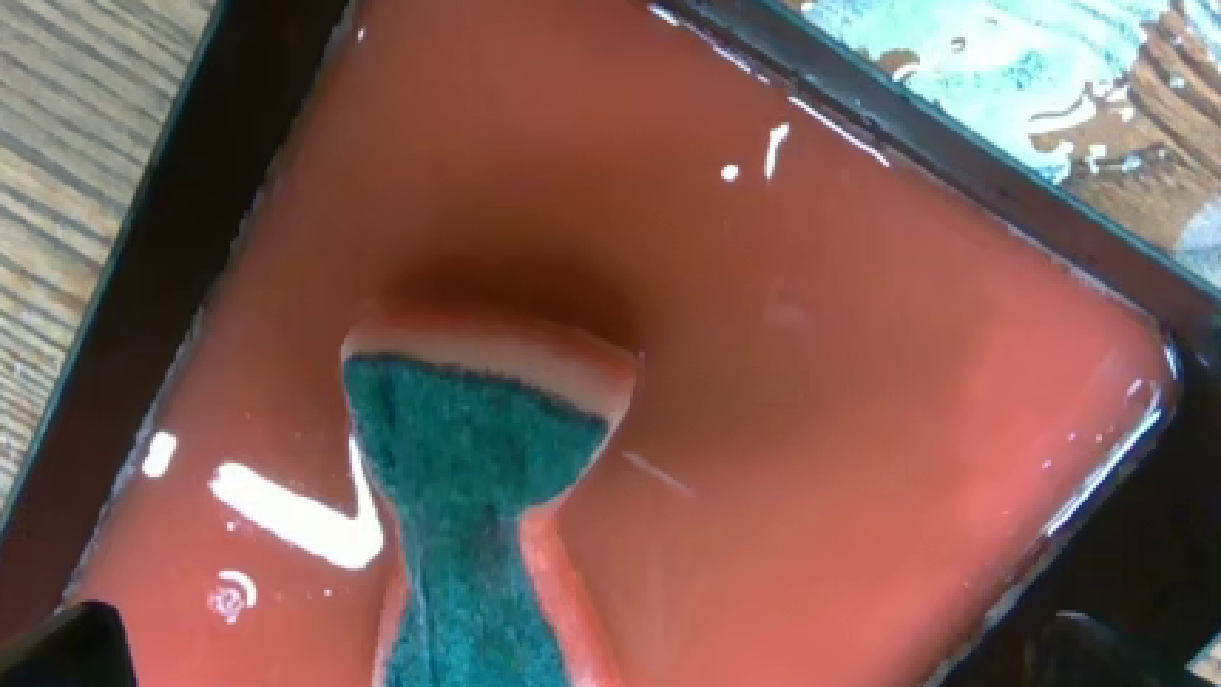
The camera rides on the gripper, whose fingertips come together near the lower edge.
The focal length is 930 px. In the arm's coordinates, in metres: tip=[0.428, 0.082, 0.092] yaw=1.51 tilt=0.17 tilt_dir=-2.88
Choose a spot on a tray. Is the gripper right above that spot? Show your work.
Tray: pixel (1185, 540)
Going straight down, the gripper lands at: (595, 406)
Gap right in the image: about 0.116 m
Gap up in the image: about -0.030 m
Image right, in the arm's axes = (cos(yaw), sin(yaw)) = (cos(1.51), sin(1.51)) = (0.061, 0.998)
Image up, in the arm's axes = (-sin(yaw), cos(yaw)) = (-0.998, 0.061)
Move = gap right * image right + gap up * image up = 0.116 * (0.061, 0.998) + (-0.030) * (-0.998, 0.061) = (0.037, 0.114) m
New position = tip + move = (0.428, 0.082) + (0.037, 0.114) = (0.465, 0.196) m
Distance to move = sqrt(0.037^2 + 0.114^2) = 0.120 m
Lined up (within 0.02 m)? 0.120 >= 0.02, so no
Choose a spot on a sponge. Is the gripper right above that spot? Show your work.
Sponge: pixel (492, 396)
Going straight down, the gripper lands at: (595, 406)
Gap right in the image: about -0.017 m
Gap up in the image: about 0.002 m
Image right, in the arm's axes = (cos(yaw), sin(yaw)) = (cos(1.51), sin(1.51)) = (0.061, 0.998)
Image up, in the arm's axes = (-sin(yaw), cos(yaw)) = (-0.998, 0.061)
Move = gap right * image right + gap up * image up = -0.017 * (0.061, 0.998) + 0.002 * (-0.998, 0.061) = (-0.003, -0.017) m
New position = tip + move = (0.428, 0.082) + (-0.003, -0.017) = (0.425, 0.065) m
Distance to move = sqrt((-0.003)^2 + (-0.017)^2) = 0.017 m
Lined up (within 0.02 m)? 0.017 < 0.02, so yes
